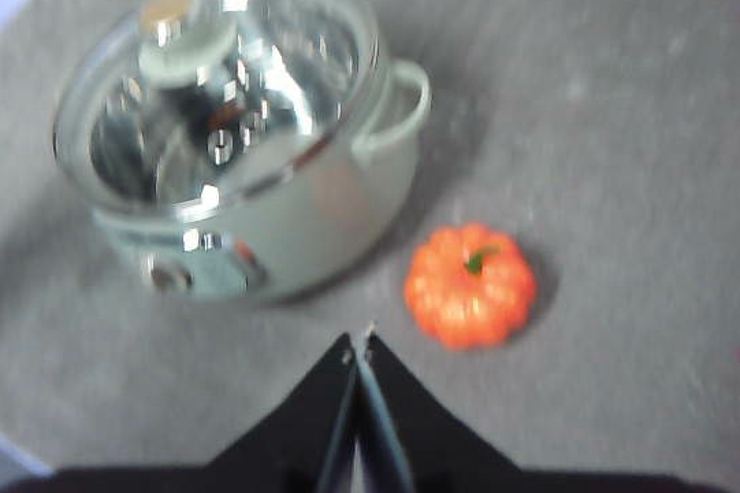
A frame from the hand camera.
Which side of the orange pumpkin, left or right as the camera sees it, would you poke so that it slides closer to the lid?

right

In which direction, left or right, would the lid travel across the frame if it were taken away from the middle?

left

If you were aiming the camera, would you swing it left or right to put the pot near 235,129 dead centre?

left

